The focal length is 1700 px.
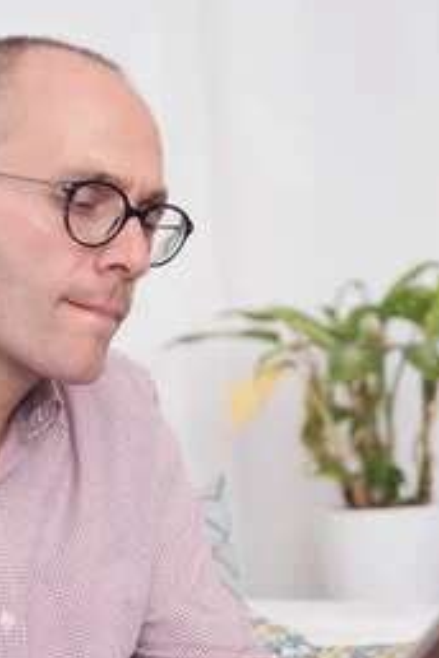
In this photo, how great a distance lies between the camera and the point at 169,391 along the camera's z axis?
2.98 m

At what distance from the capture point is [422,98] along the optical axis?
135 inches

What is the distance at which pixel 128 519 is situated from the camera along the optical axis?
156cm

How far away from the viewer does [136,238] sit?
148 cm

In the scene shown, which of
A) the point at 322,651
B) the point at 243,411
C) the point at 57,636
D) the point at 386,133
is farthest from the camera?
the point at 386,133

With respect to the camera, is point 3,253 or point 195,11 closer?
point 3,253

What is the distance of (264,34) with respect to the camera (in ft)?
10.6

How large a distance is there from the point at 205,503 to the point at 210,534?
0.41 feet

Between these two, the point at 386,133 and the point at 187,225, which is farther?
the point at 386,133

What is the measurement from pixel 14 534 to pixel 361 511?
151 cm

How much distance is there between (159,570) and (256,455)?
1.67 metres

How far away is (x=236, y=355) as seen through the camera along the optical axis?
3198mm

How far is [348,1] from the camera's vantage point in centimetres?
337

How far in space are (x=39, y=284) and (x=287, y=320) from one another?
146cm

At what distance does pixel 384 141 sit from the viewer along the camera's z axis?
133 inches

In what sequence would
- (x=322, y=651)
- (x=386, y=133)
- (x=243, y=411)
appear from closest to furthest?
(x=322, y=651) < (x=243, y=411) < (x=386, y=133)

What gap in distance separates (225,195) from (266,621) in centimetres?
133

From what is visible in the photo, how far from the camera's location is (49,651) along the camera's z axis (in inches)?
56.4

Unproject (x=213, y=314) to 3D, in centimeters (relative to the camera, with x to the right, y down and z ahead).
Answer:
(-1, -3, 316)

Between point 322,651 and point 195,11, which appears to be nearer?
point 322,651

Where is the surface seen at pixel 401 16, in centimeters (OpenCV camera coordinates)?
(36, -61, 343)

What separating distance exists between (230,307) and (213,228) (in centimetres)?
15

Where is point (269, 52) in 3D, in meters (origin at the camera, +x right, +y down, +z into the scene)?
(0.09, -0.51, 3.23)
